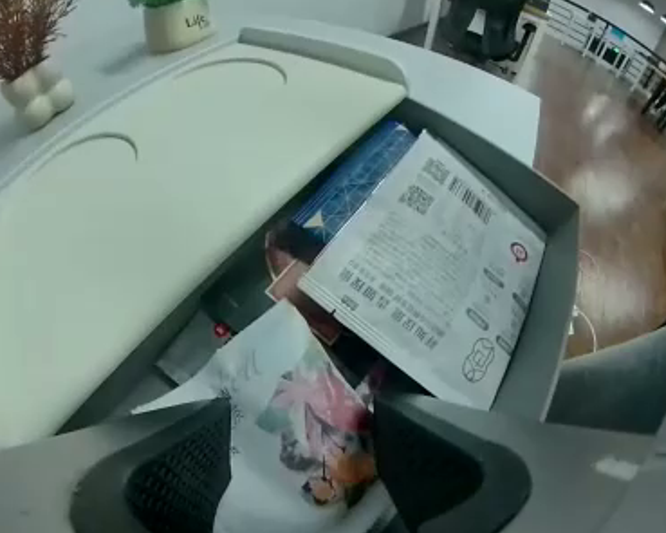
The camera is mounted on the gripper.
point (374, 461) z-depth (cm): 9.0
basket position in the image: not found
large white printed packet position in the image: (432, 268)
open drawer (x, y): (531, 315)
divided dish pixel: can't see any divided dish
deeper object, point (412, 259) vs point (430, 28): point (430, 28)
